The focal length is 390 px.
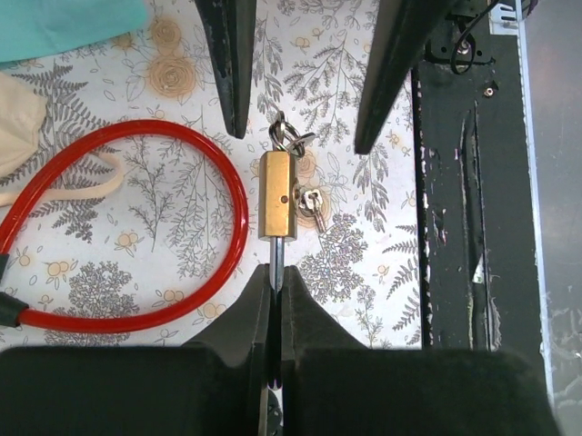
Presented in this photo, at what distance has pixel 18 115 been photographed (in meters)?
0.312

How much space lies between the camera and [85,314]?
0.317 metres

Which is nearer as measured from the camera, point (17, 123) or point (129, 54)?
point (17, 123)

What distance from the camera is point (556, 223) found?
406mm

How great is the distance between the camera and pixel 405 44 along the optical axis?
102mm

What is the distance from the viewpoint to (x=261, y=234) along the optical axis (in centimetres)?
11.6

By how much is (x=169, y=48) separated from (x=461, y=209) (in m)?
0.319

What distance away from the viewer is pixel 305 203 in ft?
1.175

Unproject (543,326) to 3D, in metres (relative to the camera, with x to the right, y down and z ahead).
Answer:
(0.251, 0.108, 0.389)

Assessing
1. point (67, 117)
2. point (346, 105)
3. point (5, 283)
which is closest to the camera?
point (5, 283)

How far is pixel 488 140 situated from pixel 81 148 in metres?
0.387

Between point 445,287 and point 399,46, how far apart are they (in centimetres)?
32.1

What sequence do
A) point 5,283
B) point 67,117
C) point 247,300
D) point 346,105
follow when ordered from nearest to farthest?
point 247,300 → point 5,283 → point 67,117 → point 346,105

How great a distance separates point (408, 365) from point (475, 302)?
39.3cm

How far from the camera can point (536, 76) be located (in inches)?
16.69

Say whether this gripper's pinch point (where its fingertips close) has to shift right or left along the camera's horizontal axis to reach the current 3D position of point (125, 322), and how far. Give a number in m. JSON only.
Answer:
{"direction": "left", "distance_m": 0.130}

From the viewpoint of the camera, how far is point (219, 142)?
35.5 cm

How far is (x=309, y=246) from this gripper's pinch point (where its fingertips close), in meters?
0.211

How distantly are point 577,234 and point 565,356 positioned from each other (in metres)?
0.125

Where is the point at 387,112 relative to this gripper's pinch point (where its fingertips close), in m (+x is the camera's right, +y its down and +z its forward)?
(0.034, -0.053, -0.029)

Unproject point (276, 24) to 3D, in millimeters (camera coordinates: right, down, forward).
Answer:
(-14, -187, 378)

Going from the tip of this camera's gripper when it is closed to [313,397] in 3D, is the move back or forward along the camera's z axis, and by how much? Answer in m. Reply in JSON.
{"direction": "back", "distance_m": 0.112}

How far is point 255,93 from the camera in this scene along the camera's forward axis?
14.44 inches

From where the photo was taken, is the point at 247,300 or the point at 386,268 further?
the point at 386,268

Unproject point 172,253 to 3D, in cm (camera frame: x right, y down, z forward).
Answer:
(-10.3, 3.1, 33.6)

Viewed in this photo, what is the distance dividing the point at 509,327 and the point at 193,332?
0.991 feet

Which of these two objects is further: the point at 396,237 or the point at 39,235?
the point at 396,237
